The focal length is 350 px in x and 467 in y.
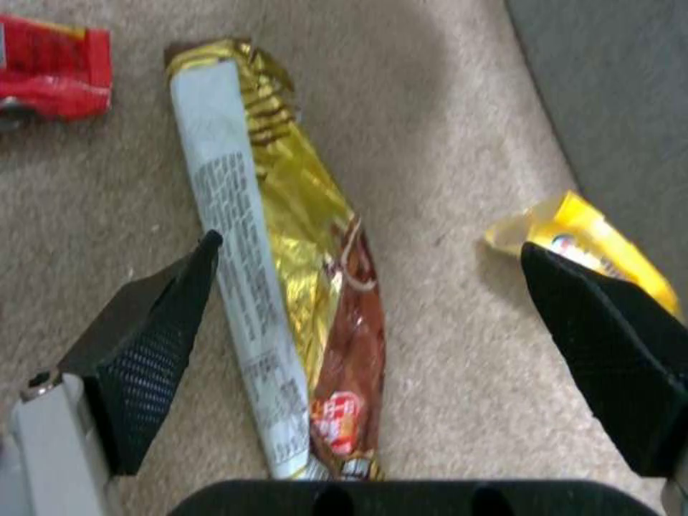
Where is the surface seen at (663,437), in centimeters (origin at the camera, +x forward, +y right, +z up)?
(7.1, 6.6, -2.8)

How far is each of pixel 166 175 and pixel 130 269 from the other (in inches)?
1.50

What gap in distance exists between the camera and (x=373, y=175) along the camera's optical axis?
230mm

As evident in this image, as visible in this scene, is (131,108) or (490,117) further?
(490,117)

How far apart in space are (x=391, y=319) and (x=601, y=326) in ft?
0.425

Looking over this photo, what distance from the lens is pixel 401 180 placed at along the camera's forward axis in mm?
240

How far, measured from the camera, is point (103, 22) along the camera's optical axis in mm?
172

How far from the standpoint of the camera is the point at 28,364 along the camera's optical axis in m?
0.129

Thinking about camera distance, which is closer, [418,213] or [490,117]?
[418,213]

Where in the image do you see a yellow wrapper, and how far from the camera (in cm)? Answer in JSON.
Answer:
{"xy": [588, 233], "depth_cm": 22.0}

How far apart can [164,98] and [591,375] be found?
0.196 m

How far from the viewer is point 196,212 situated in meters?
0.169

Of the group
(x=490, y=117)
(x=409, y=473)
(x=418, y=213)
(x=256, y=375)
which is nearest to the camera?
(x=256, y=375)

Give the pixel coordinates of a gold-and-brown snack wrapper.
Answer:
(300,302)

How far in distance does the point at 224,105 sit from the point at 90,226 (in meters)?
0.069

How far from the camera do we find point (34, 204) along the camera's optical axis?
142 mm

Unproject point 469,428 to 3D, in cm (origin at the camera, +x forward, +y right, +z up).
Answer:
(21.5, 7.8, -7.9)

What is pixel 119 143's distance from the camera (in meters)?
0.162

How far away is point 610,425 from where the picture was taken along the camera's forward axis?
85mm
